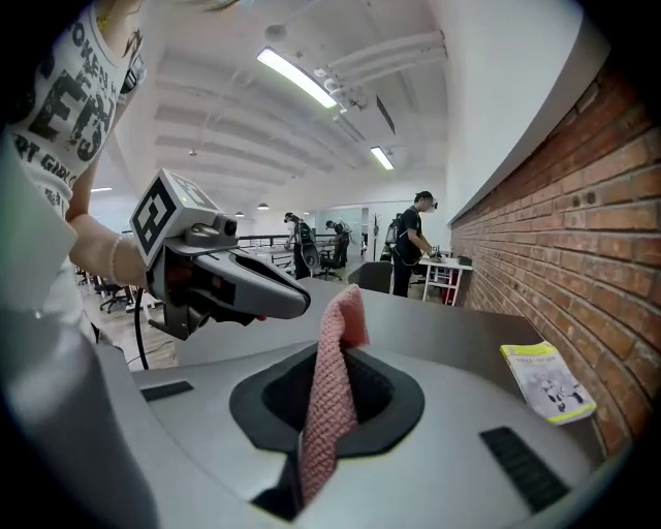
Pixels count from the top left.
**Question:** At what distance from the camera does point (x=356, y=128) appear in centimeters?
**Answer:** 225 cm.

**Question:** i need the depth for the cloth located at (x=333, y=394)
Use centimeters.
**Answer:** 7 cm.

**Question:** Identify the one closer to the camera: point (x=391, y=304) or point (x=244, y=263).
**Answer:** Point (x=244, y=263).

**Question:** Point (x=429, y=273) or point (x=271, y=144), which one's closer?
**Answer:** Point (x=429, y=273).

